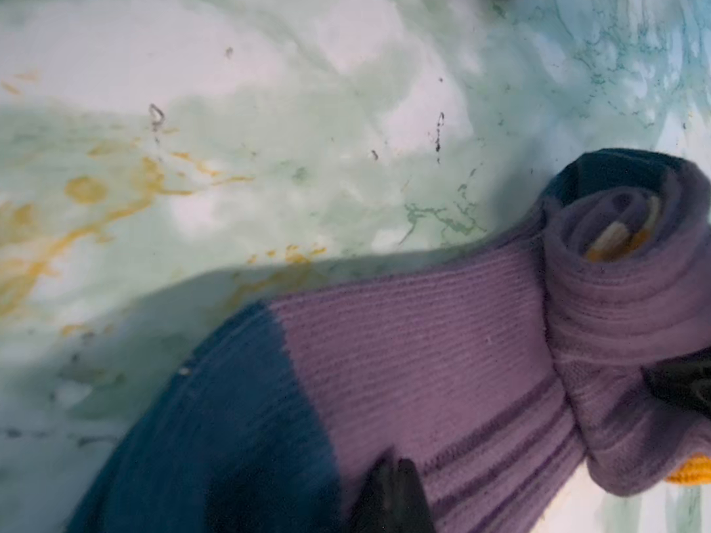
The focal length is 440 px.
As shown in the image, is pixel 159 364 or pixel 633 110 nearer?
pixel 159 364

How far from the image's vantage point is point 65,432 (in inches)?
2.87

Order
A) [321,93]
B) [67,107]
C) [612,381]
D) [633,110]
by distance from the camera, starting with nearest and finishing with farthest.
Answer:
[67,107]
[321,93]
[612,381]
[633,110]

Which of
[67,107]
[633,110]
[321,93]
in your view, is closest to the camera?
[67,107]

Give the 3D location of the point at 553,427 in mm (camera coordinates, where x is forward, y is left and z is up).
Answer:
(132, -60, -45)

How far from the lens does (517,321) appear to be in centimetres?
12.5

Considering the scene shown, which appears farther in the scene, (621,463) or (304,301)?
(621,463)

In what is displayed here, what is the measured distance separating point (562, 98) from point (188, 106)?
0.474 ft

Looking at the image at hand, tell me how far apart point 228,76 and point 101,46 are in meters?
0.022

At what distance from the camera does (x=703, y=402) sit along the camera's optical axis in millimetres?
122

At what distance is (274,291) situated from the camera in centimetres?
9.3

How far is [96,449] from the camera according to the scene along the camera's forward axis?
0.075m

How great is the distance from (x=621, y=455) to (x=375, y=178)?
107 mm

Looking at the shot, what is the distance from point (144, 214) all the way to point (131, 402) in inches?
1.17

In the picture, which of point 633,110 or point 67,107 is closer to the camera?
point 67,107

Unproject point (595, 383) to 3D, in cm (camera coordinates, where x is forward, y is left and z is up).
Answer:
(13.1, -7.3, -3.3)

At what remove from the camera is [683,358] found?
11.7cm

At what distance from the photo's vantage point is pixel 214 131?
88mm

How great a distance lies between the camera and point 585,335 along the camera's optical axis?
0.400ft

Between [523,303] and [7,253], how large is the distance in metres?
0.117

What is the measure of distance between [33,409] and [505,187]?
0.419 ft

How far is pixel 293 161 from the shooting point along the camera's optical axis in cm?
9.7

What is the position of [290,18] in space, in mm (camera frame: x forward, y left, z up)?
(99, 15, 54)
